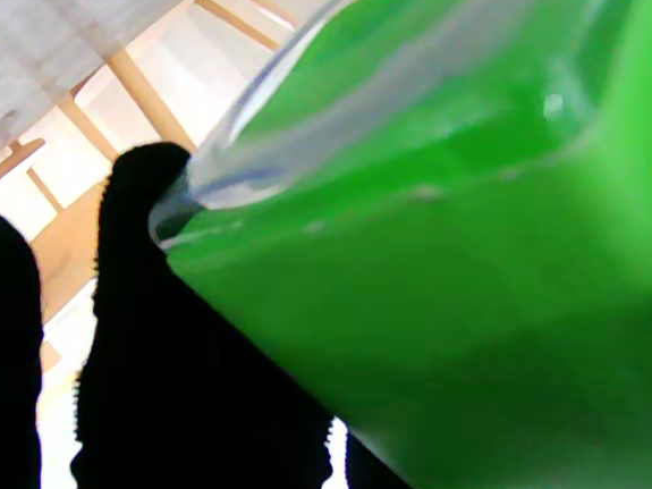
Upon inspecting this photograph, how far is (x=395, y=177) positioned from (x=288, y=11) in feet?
1.69

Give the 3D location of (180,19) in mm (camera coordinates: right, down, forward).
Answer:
(-121, -185, 510)

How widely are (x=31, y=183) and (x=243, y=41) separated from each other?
0.679 ft

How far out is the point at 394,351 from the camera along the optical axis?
7.0 cm

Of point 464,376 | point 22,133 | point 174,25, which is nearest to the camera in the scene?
point 464,376

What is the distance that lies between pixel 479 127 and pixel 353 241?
0.055ft

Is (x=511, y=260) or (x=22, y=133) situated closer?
(x=511, y=260)

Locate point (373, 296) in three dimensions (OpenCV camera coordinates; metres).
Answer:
(0.005, 0.005, 0.064)

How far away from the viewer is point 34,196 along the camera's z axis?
0.46 metres

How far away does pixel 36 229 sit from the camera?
457 mm

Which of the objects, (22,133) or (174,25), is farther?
(174,25)

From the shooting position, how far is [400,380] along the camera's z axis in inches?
2.89

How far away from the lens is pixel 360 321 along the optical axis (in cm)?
6.8

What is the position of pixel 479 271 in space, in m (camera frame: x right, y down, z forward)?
(0.013, 0.002, 0.056)

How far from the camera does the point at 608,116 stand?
0.04 metres

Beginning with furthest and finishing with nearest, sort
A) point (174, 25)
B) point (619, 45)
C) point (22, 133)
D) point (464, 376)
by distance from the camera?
point (174, 25) → point (22, 133) → point (464, 376) → point (619, 45)

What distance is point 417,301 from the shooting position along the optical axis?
0.06m

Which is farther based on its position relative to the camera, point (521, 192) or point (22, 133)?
point (22, 133)

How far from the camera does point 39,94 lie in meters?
0.42

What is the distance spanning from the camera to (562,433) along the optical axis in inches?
2.68

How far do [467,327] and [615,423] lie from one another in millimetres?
18
